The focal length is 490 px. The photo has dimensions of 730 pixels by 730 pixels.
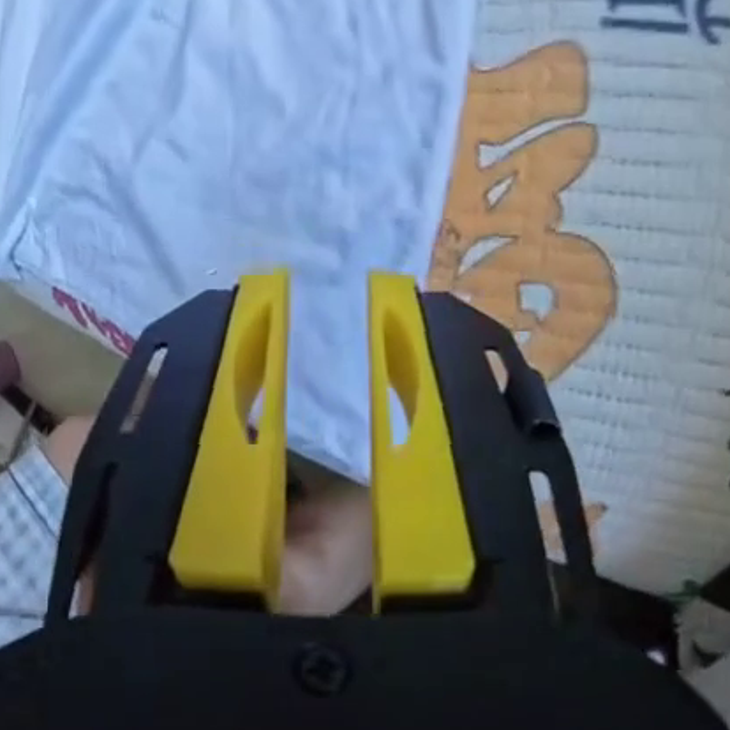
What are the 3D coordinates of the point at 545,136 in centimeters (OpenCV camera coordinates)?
(7.5, -9.0, 17.9)

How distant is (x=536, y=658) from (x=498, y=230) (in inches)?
7.23

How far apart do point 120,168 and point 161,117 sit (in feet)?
0.201

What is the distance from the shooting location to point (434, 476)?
0.075 meters

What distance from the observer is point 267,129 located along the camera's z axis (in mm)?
233

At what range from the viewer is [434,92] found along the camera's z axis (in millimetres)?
191

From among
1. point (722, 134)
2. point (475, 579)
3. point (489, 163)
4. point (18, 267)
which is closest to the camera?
point (475, 579)

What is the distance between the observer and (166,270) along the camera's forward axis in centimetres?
31.6

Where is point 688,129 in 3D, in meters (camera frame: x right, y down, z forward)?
(0.126, -0.084, 0.152)

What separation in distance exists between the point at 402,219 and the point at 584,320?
94mm

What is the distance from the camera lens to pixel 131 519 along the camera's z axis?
0.218 feet

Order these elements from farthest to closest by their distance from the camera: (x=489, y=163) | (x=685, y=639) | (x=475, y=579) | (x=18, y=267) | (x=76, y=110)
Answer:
(x=18, y=267)
(x=76, y=110)
(x=685, y=639)
(x=489, y=163)
(x=475, y=579)

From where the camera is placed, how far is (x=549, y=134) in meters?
0.178

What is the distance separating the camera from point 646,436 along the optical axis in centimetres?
21.0

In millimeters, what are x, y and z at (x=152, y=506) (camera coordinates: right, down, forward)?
(-31, 22, 68)

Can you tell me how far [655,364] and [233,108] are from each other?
0.803 ft

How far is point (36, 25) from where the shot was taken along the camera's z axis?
0.295 m

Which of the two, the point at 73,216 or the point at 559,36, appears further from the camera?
the point at 73,216

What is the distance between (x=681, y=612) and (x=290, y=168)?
0.336 m

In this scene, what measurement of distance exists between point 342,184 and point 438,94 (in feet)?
0.209

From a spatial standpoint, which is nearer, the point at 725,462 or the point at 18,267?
the point at 725,462

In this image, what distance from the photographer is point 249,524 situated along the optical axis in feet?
0.224

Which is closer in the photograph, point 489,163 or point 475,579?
point 475,579
